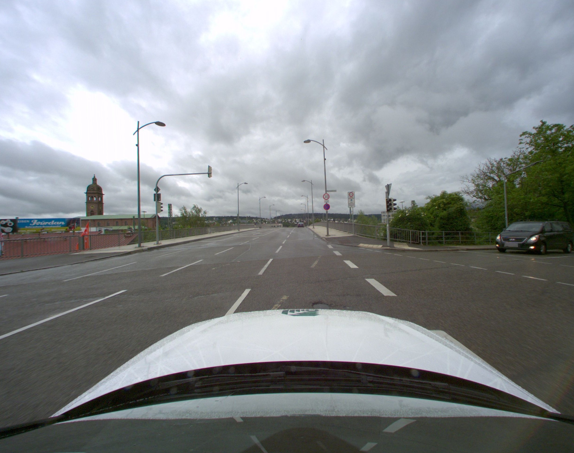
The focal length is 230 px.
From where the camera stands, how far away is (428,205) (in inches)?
773

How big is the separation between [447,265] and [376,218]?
31.9 metres

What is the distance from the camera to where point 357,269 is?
7.40 metres

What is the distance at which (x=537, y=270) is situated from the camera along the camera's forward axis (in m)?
7.15

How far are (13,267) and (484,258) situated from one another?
21.2 meters

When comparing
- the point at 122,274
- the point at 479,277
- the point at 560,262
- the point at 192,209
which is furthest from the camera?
the point at 192,209

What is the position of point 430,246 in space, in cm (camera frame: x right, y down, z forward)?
(944, 132, 1440)

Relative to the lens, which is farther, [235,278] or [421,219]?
[421,219]

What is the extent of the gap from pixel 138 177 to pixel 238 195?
83.0 ft

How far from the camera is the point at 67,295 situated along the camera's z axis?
569 centimetres

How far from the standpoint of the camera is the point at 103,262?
11131mm

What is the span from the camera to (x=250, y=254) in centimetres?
1125

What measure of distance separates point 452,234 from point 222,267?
18836 millimetres

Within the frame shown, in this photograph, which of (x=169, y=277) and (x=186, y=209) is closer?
(x=169, y=277)

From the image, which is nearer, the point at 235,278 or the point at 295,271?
the point at 235,278

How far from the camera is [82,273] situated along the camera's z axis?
8546 mm

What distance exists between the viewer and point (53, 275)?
8.76m

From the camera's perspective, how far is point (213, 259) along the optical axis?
33.7 feet

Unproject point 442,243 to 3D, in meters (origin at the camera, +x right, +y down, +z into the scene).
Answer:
(12.84, 1.35, 18.06)

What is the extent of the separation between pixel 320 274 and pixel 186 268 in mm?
4825

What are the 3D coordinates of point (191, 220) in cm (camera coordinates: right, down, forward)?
(-1903, -124, 4617)

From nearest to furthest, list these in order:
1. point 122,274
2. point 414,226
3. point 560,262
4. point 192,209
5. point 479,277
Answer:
point 479,277 → point 122,274 → point 560,262 → point 414,226 → point 192,209

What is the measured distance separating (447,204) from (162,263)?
2128 centimetres
